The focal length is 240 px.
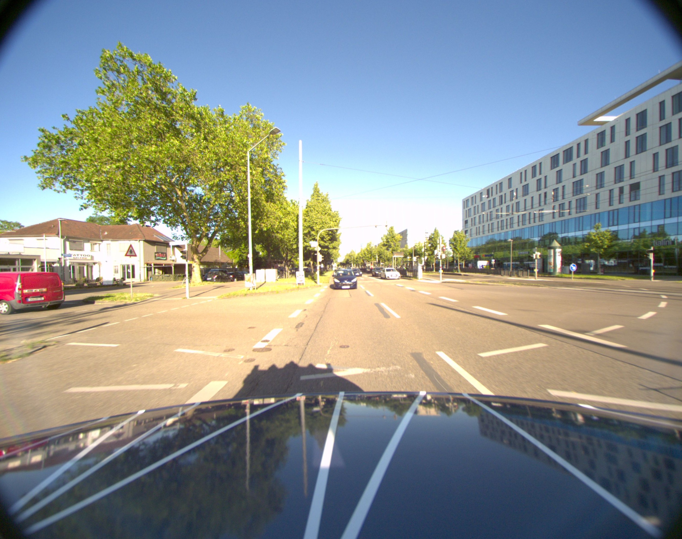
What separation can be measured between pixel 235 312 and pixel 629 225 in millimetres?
57115

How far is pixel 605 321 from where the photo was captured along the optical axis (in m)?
6.62

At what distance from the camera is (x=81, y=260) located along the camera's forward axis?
35000mm

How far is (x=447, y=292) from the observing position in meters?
14.6

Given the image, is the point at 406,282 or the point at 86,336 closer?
the point at 86,336

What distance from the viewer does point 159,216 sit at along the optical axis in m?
22.8

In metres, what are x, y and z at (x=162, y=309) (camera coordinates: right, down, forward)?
(-8.24, 1.72, 10.96)

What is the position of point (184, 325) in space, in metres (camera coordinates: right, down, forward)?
(-4.98, 1.69, 7.55)

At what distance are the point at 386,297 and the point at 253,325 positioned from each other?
7.64 m

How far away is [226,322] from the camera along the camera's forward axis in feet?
25.7

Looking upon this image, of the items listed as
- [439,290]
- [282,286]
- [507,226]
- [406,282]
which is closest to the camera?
[439,290]

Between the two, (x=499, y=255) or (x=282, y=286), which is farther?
(x=499, y=255)

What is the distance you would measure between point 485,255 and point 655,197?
129ft

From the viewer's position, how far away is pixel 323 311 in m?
9.30

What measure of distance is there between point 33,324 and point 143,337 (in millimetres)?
5803

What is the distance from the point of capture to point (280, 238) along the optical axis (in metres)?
28.4

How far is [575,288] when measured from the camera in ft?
47.2

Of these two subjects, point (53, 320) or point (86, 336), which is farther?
point (53, 320)

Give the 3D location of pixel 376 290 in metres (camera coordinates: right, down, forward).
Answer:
(2.37, 1.27, 16.76)

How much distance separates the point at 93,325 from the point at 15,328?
2.24 m

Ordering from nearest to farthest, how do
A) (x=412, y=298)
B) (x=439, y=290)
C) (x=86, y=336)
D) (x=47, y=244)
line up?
(x=86, y=336), (x=412, y=298), (x=439, y=290), (x=47, y=244)

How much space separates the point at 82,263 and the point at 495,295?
5505cm

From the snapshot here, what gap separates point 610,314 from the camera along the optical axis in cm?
743
